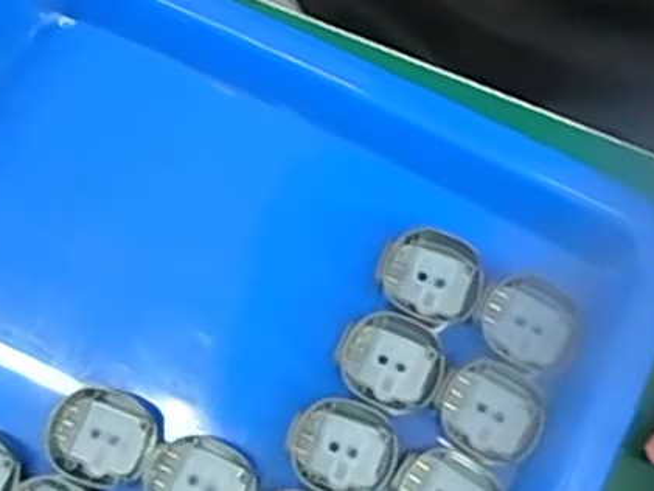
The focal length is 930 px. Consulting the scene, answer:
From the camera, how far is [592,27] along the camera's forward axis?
1.208 feet

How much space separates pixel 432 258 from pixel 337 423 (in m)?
0.052

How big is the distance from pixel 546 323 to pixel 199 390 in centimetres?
9.7

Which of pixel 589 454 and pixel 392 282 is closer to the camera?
pixel 589 454

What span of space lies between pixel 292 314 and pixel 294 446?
38mm

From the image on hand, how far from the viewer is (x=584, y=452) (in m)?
0.233

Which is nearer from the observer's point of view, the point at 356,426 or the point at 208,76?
the point at 356,426

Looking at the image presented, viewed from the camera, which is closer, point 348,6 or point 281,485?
point 281,485

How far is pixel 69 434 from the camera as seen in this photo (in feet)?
0.823

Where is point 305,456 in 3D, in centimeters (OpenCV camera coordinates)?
(-0.6, 5.6, 24.8)

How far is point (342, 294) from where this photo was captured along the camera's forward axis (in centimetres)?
26.5

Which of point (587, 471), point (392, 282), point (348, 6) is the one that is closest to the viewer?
point (587, 471)

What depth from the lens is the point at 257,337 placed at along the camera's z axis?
26.3 centimetres

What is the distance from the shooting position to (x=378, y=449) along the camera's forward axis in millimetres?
247

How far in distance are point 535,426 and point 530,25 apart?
0.649ft

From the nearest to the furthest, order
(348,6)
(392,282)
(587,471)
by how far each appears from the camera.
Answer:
(587,471) → (392,282) → (348,6)

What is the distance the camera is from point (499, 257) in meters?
0.258

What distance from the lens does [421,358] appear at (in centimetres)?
25.4

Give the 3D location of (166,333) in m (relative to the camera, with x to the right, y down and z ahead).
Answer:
(-0.045, 0.025, 0.264)

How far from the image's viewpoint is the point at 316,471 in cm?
24.7

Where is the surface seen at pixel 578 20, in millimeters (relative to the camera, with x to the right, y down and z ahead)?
(100, -89, 371)

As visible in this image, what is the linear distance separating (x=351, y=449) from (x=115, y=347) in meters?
0.072

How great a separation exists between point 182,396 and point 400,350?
0.201ft
